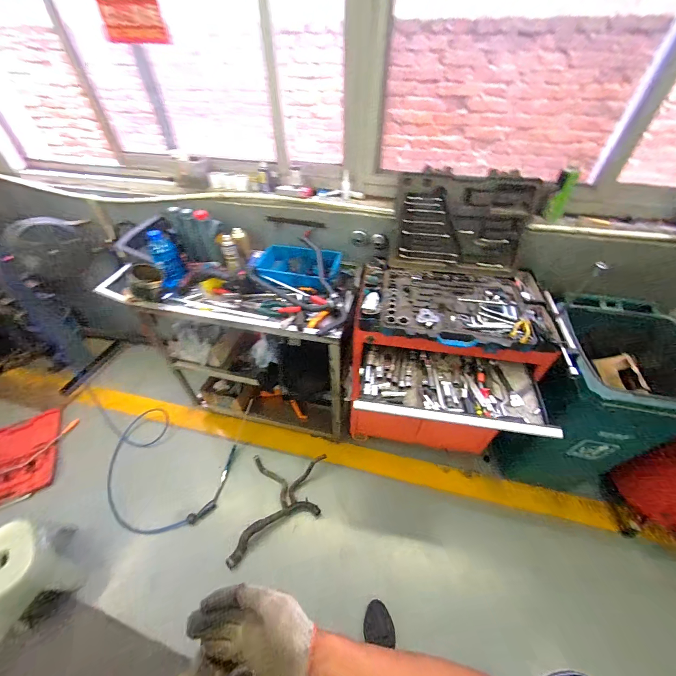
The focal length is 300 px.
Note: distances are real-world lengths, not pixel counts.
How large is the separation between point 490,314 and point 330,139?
5.244 feet

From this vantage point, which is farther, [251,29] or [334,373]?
[251,29]

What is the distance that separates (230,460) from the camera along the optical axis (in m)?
1.633

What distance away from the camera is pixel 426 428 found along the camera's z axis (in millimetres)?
1724

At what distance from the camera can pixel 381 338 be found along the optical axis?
107.5 cm

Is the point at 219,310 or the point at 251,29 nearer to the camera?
the point at 219,310

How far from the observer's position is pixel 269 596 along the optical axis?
0.425 metres

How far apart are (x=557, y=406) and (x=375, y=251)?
1124mm

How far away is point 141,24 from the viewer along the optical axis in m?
1.075

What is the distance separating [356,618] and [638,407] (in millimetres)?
1399

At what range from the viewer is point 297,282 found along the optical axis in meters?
1.260

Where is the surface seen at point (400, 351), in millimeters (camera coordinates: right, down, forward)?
(229, 48, 1098)

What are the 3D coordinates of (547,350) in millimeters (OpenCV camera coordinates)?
(697, 42, 997)

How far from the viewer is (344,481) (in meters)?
1.561

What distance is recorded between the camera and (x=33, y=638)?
1150mm

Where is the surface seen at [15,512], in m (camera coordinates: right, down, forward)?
(-1.561, 0.847, 1.455)

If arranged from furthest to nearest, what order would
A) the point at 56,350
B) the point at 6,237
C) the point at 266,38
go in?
the point at 56,350, the point at 6,237, the point at 266,38

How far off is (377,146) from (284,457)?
1.515 meters

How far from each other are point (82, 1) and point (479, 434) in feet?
8.378

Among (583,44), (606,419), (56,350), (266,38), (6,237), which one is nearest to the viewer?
(266,38)

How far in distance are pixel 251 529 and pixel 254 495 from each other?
0.180 m

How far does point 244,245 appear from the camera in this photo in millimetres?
1404

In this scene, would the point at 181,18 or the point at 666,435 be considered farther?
the point at 181,18
